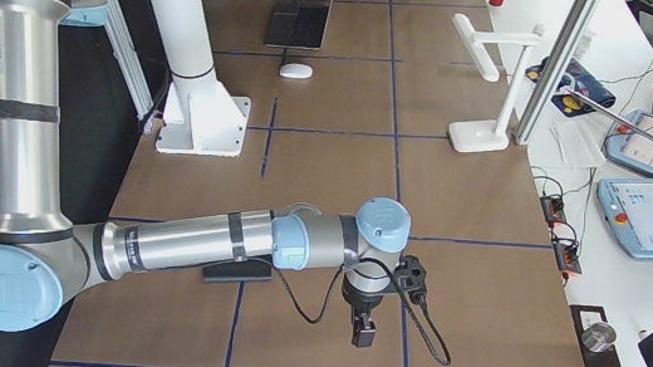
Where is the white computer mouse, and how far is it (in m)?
(295, 71), 1.631 m
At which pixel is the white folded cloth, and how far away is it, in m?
(574, 143), 1.583 m
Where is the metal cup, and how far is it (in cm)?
(598, 337), 108.4 cm
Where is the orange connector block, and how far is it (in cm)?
(564, 244), 129.8 cm
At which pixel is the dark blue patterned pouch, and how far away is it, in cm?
(573, 78), 176.2 cm
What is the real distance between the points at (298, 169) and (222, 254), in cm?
68.0
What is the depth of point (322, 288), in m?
1.149
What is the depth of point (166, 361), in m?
1.041
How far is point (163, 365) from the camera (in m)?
1.036
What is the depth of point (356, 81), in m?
1.626
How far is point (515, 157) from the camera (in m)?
1.408
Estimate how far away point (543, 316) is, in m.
1.104
